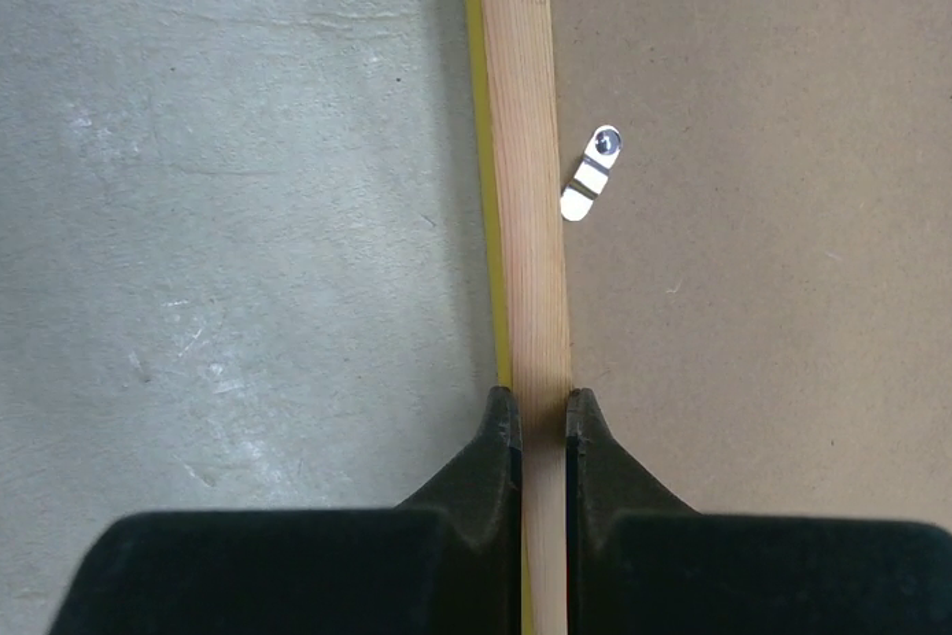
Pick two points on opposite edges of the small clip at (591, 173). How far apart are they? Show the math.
Real size ≈ 2.5 cm
Edges: (567, 220), (614, 130)
Apparent size = √((614 − 567)² + (220 − 130)²) = 102 px
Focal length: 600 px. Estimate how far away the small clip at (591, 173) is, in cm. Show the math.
Depth = focal length × real size ÷ apparent size = 600 × 2.5 ÷ 102 = 14.7 cm
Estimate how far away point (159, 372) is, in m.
0.141
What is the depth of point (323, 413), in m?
0.153
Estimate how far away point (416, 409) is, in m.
0.159
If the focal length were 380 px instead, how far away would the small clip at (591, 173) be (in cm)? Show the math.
Depth = focal length × real size ÷ apparent size = 380 × 2.5 ÷ 102 = 9.3 cm
